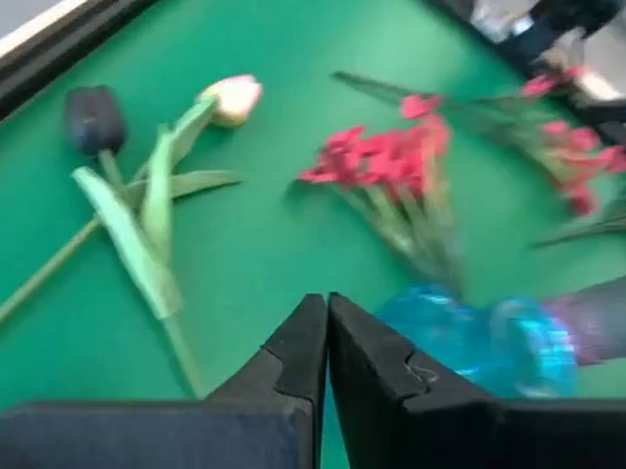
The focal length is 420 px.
Check whether the distance from the camera to the blue vase at column 455, row 332 is below 80 mm.
A. Yes B. No
-> B
Distance, the blue vase at column 455, row 332 to point column 116, row 219?
A. 127 mm B. 183 mm C. 264 mm D. 381 mm
-> B
Let me know the depth of point column 579, row 85.
A. 634 mm B. 1015 mm
-> A
Compare the depth of point column 116, row 219 and point column 299, row 73. Which is farther?
A. point column 116, row 219 B. point column 299, row 73
-> B
Tell me the distance from the camera to point column 185, row 242.
A. 379 mm B. 263 mm
-> B
Is point column 124, row 31 out past 400 mm from the camera?
A. No B. Yes
-> A
What is the depth value of point column 423, row 205?
A. 213 mm B. 341 mm
-> B
How far is point column 476, row 374 from where the picture was taken?
A. 45 mm B. 90 mm C. 180 mm
-> C
